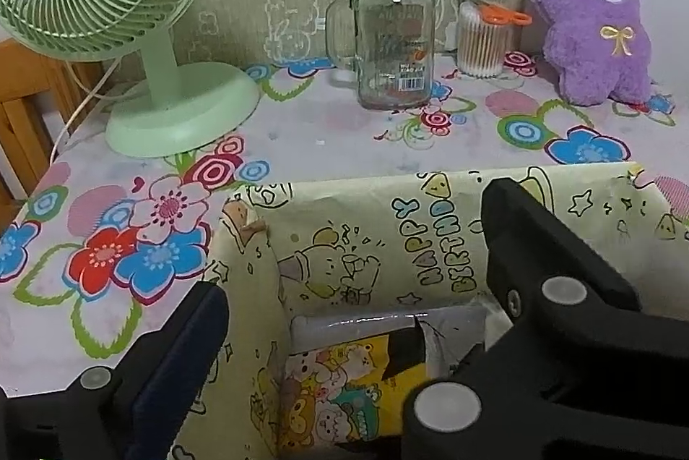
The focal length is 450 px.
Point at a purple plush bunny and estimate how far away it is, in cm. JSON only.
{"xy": [592, 28], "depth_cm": 40.6}
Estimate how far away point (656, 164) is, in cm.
34.9
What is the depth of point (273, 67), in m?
0.508
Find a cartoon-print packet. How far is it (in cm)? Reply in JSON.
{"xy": [340, 390], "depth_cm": 15.9}
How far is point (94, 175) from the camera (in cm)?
34.8
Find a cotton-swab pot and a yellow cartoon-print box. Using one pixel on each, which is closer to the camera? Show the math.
Cotton-swab pot: pixel (481, 36), depth ~ 45.0 cm
Yellow cartoon-print box: pixel (375, 238), depth ~ 19.4 cm
Comparison: 19.4 < 45.0
Answer: yellow cartoon-print box
